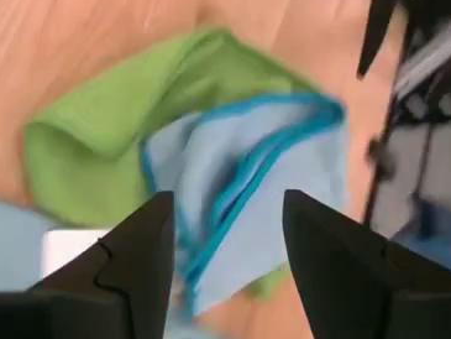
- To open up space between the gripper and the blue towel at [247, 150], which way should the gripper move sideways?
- Left
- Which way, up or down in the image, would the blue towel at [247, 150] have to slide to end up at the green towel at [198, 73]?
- Up
